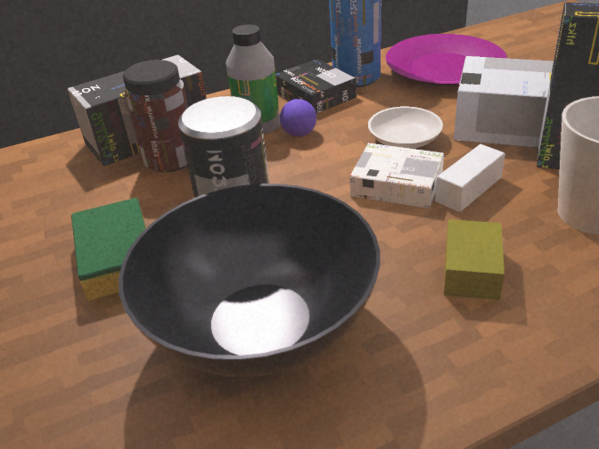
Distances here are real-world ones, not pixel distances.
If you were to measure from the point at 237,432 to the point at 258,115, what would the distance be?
0.274 meters

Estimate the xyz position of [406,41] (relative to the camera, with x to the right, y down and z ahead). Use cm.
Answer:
(15.1, -26.0, 89.9)

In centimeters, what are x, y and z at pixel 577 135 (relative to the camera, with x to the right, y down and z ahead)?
(23.0, -7.4, 52.0)

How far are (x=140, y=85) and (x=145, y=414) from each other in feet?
1.089

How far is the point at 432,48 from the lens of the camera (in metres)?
0.896

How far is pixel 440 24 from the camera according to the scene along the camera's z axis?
1298 millimetres

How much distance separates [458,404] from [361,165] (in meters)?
0.278

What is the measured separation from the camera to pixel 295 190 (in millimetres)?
542

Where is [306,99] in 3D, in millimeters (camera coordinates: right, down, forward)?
(8, -154, 780)

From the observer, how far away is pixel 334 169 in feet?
2.247

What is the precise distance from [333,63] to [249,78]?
0.164m

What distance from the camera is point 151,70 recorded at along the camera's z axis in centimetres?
65.6

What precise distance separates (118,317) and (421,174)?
0.311 metres

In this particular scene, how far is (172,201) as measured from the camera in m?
0.660

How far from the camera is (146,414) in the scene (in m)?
0.456

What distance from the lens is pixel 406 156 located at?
2.129 feet

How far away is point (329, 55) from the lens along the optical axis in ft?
4.025

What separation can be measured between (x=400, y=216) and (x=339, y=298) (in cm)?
14.1
